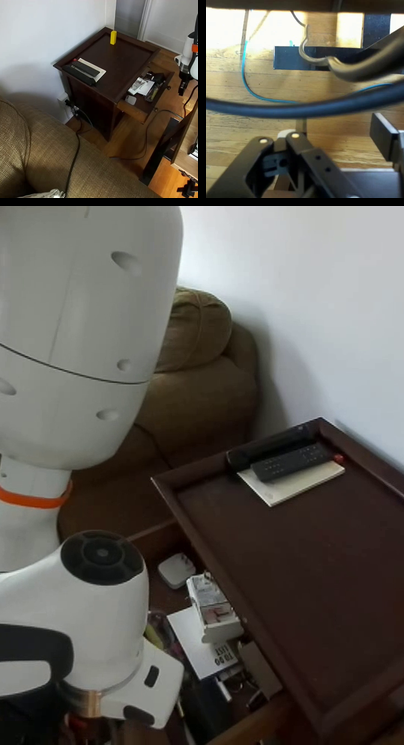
Input: Please verify whether the lens is less than 5.9 inches from the surface at (266, 113). Answer yes or no.
Output: yes
Input: How far away does the surface at (298, 180) sit from the point where this was shot? Round it.
Output: 4 inches
Input: Need depth of the surface at (249, 19) from the camera. Round it.
Output: 29 inches
Input: Range to the surface at (306, 80)? Round it.
Output: 30 inches
Input: Okay, the surface at (274, 144) versus the surface at (210, 79): which one's closer to the camera?
Output: the surface at (274, 144)
